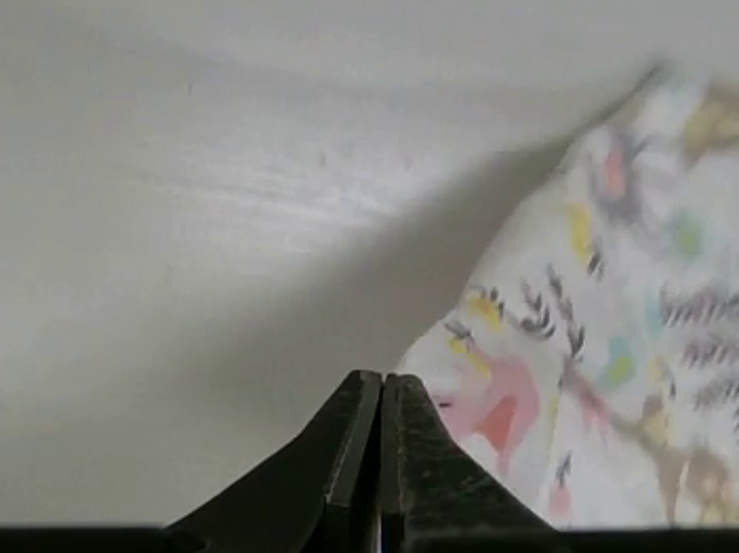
What's the distance from my viewpoint to point (352, 396)? Answer in a sentence.

From the lens, point (352, 396) is about 12.5 centimeters away.

What's the distance from my viewpoint to point (43, 280)? Answer in a sentence.

From the lens, point (43, 280) is about 31.8 centimeters away.

What's the distance from my viewpoint to point (337, 202)? Answer in a sentence.

From the lens, point (337, 202) is about 36.0 centimeters away.

What's the distance from my viewpoint to point (230, 385)? Answer in a sentence.

From the lens, point (230, 385) is about 34.2 centimeters away.

What's the distance from my viewpoint to point (382, 129)? Answer in a sentence.

From the lens, point (382, 129) is about 36.7 centimeters away.

What's the distance from my viewpoint to point (38, 228)? Answer in a sentence.

From the lens, point (38, 228) is about 31.8 centimeters away.

Let me check the distance from point (337, 202) to point (352, 396). Answer in a sentence.

The distance of point (337, 202) from point (352, 396) is about 24.0 centimeters.

